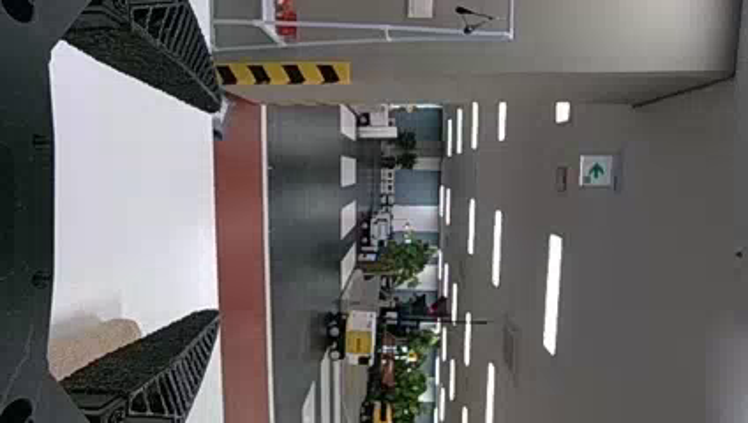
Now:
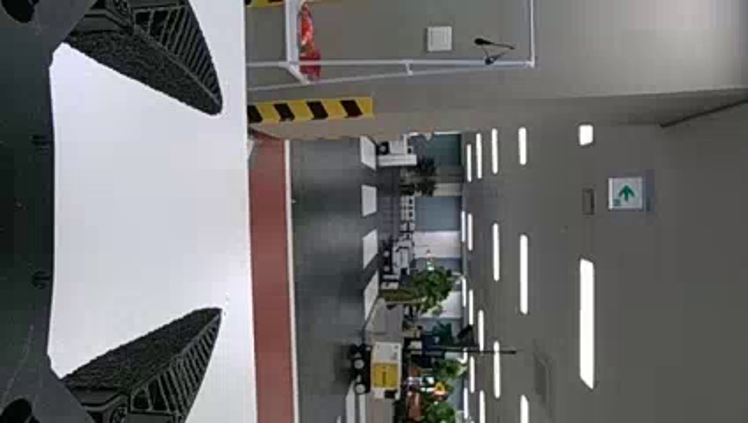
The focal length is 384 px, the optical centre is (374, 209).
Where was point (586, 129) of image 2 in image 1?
[563, 106]
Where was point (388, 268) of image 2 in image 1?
[366, 240]
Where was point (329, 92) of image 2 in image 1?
[305, 55]
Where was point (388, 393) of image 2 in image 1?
[363, 360]
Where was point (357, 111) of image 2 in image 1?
[334, 77]
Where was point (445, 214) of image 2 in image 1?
[424, 188]
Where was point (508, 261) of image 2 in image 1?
[483, 236]
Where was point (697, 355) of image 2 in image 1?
[648, 323]
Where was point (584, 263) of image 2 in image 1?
[554, 238]
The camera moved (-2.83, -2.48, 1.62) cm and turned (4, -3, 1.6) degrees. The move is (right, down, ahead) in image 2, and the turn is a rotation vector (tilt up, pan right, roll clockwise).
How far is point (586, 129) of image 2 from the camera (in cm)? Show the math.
Match in image 1: (563, 106)
Lens distortion: small
With the camera's turn undone = (563, 106) rotated by (-4, 3, -1.6) degrees = (583, 126)
Shift in x = 583 − 586 = -3 px, too small to triangulate
Depth ≈ 373.4 cm
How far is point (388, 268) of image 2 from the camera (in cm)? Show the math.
Match in image 1: (366, 240)
Lens distortion: small
With the camera's turn undone = (366, 240) rotated by (-4, 3, -1.6) degrees = (387, 267)
Shift in x = 387 − 388 = -1 px, too small to triangulate
Depth ≈ 972.1 cm
